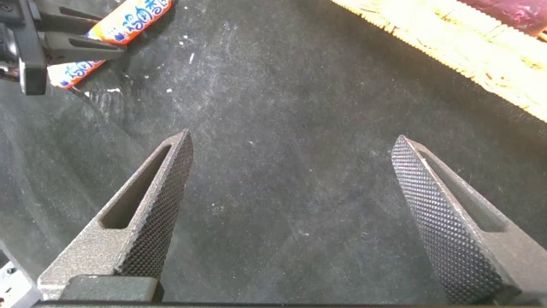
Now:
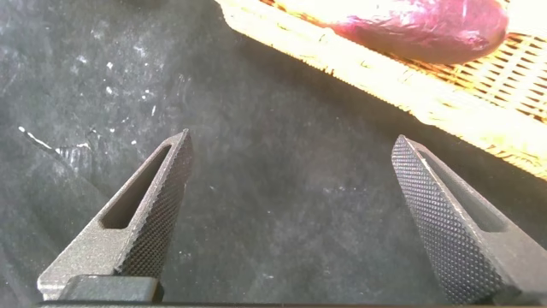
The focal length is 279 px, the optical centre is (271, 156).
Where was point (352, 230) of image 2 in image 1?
[396, 194]
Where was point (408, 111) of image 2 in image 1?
[471, 78]
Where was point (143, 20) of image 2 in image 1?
out of view
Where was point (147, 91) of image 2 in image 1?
[185, 36]
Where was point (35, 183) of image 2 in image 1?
[63, 126]
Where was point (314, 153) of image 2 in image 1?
[363, 114]
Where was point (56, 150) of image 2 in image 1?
[86, 93]
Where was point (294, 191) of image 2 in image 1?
[339, 151]
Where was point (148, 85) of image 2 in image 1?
[187, 30]
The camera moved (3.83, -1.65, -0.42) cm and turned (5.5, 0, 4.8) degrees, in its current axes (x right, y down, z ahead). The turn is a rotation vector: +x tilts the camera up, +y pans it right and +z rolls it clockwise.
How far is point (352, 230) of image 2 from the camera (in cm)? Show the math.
Match in image 1: (396, 194)
Lens distortion: small
With the camera's turn undone = (396, 194) rotated by (-5.5, 0, -4.8) degrees = (402, 211)
Parallax in x = 402 − 352 = 50 px
Pixels from centre = 402 − 271 = 131 px
Depth = (focal length × move right − pixels from centre × move ahead) ÷ parallax = (279 × 3.83 − 131 × (-0.42)) ÷ 50 = (1068.57 − (-55.02)) ÷ 50 = 1123.59 ÷ 50 = 22.5 cm
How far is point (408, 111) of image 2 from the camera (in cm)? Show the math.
Match in image 1: (471, 78)
Lens distortion: small
With the camera's turn undone = (471, 78) rotated by (-5.5, 0, -4.8) degrees = (460, 90)
Parallax in x = 460 − 408 = 52 px
Pixels from centre = 460 − 271 = 189 px
Depth = (focal length × move right − pixels from centre × move ahead) ÷ parallax = (279 × 3.83 − 189 × (-0.42)) ÷ 52 = (1068.57 − (-79.38)) ÷ 52 = 1147.95 ÷ 52 = 22.1 cm
